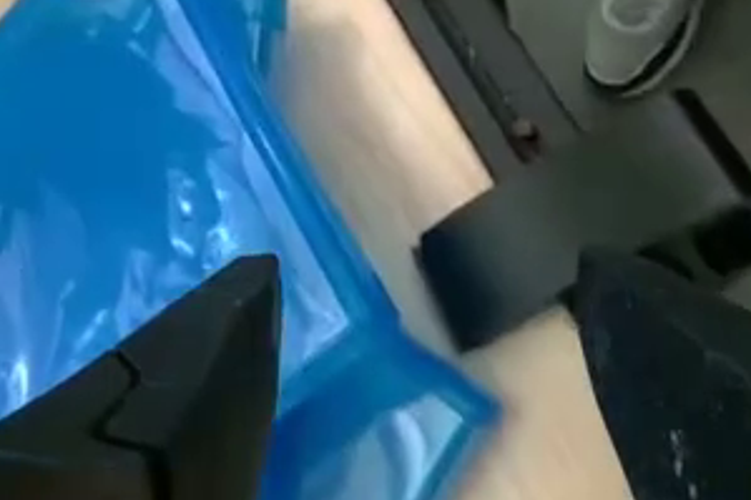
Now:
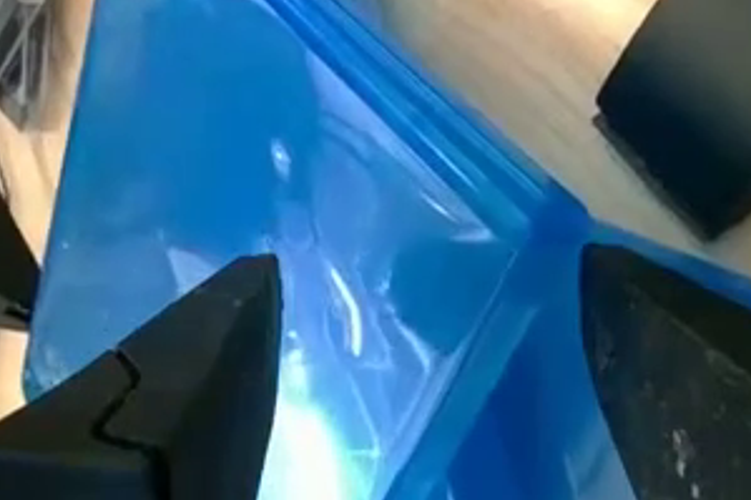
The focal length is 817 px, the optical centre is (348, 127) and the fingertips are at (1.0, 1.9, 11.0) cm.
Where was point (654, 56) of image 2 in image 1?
[467, 229]
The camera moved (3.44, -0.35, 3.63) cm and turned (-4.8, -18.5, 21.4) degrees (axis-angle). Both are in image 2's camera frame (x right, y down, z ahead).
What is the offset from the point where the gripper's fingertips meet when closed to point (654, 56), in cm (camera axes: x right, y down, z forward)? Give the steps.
Same point in image 1: (467, 229)
Lens distortion: small
With the camera's turn undone = (467, 229) rotated by (4.8, 18.5, -21.4) degrees = (773, 60)
Disparity in x = 773 - 654 = 119 px
Pixels from centre = 773 - 348 = 425 px
Depth = (focal length * move right - pixels from centre * move ahead) / disparity = (817 * 3.44 - 425 * 3.63) / 119 = (2810.48 - 1542.75) / 119 = 1267.73 / 119 = 10.7 cm
Right of the camera = (x - centre x) * depth / focal length = (654 - 348) * 10.7 / 817 = 4.0 cm
Down from the camera = (y - centre y) * depth / focal length = (56 - 127) * 10.7 / 817 = -0.9 cm
Offset = (right, down, depth) - fingertips = (4.0, -0.9, 10.7) - (1.0, 1.9, 11.0) = (3.0, -2.8, -0.3) cm
Between the fingers? no
